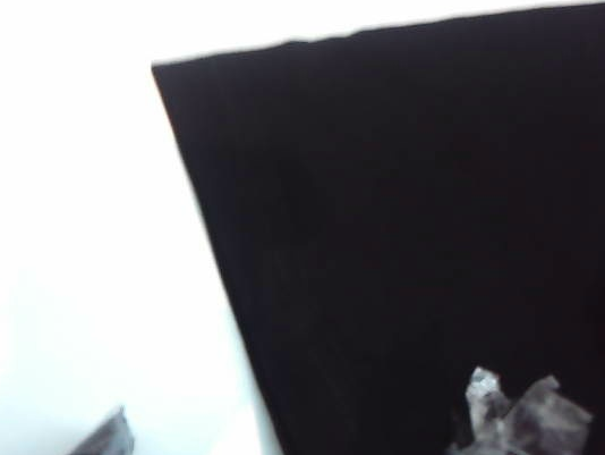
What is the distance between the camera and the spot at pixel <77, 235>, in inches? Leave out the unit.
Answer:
5.0
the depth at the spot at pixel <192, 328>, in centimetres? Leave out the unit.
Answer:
13.4
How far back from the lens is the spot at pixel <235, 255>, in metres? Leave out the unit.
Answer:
0.141
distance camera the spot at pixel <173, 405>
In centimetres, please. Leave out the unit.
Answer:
13.0
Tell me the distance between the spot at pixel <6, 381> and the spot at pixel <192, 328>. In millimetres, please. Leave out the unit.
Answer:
41
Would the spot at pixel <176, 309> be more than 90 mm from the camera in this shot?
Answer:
yes
